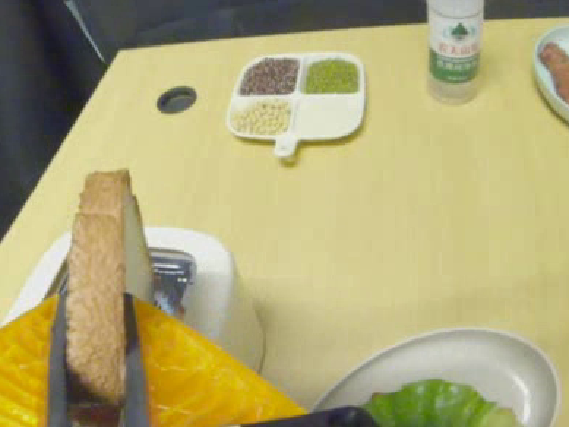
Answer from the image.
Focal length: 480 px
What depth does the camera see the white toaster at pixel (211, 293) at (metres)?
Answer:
0.247 m
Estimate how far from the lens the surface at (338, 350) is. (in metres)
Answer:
0.386 m
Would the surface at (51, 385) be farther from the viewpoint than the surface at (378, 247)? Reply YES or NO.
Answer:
NO
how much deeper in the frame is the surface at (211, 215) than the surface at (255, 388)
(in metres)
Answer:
0.388 m
